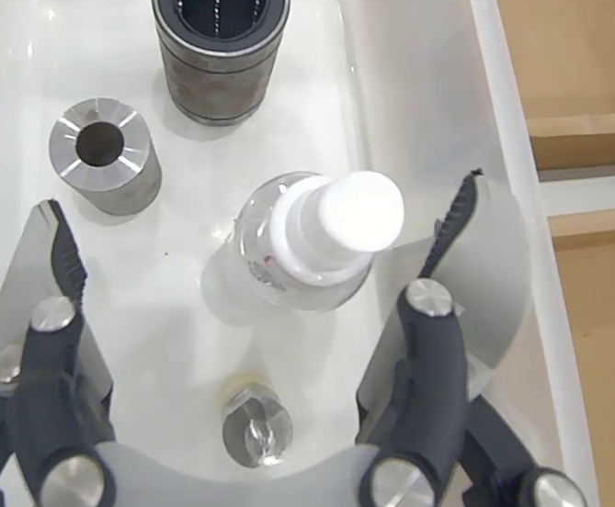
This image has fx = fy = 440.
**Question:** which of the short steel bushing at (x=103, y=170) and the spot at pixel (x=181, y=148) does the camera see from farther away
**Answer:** the spot at pixel (x=181, y=148)

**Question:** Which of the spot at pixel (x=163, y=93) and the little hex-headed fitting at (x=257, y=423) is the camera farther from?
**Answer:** the spot at pixel (x=163, y=93)

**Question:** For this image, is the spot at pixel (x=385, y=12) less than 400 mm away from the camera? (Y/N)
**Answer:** Y

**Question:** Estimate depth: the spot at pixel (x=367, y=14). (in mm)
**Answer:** around 223 mm

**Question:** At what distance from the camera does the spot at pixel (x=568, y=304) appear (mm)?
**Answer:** around 240 mm

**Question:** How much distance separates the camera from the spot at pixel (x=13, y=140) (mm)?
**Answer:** around 192 mm

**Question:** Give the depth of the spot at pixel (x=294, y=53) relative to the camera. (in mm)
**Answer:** around 225 mm

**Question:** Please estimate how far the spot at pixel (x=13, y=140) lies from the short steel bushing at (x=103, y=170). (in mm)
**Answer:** around 81 mm

